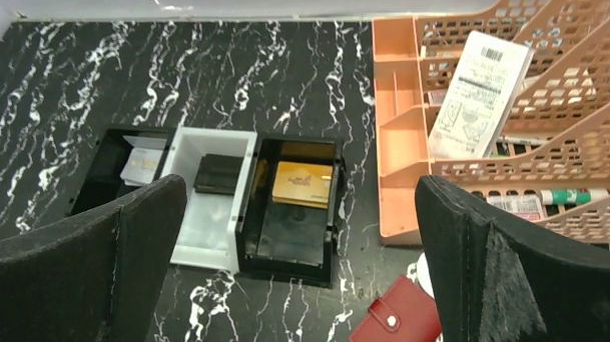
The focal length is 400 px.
If the robot visits the wallet at (x=399, y=328) first and then the orange-gold card at (x=301, y=182), which way does it travel between them, right or left?
left
If you faced the camera, which of your ears, right or left, would be nearer to the wallet at (x=399, y=328)?
left
Scanning upward from the bottom edge of the image, which of the orange-gold card at (x=301, y=182) or the wallet at (x=399, y=328) do you hit last?
the orange-gold card
